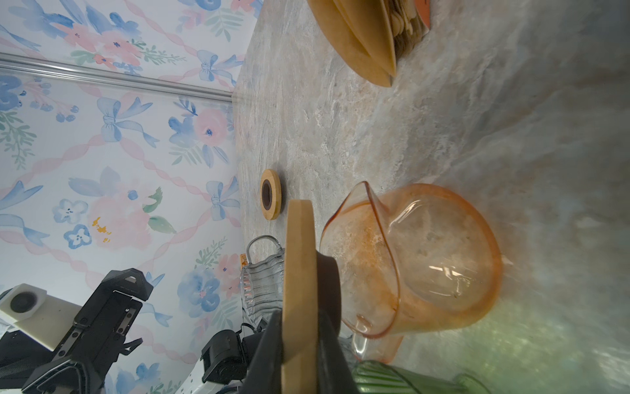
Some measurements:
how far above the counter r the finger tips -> Approximately 0.142 m.
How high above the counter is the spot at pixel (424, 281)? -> Approximately 0.000 m.
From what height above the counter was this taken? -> Approximately 0.184 m.
